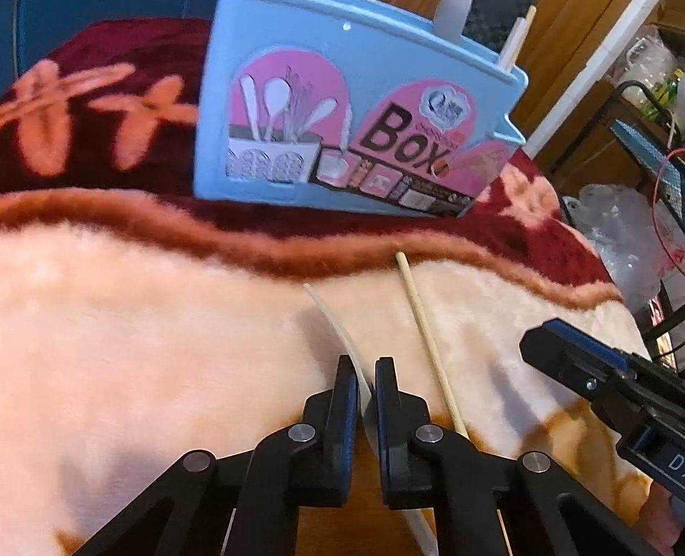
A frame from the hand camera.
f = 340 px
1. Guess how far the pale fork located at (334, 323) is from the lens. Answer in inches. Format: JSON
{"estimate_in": 5.4}
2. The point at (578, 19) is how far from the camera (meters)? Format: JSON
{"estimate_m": 0.797}
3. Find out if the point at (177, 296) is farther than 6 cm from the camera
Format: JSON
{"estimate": true}
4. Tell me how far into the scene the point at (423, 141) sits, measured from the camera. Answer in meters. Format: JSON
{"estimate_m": 0.161}
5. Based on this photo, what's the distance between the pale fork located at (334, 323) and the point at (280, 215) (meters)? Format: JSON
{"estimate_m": 0.067}
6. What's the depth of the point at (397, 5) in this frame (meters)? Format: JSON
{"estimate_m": 0.991}
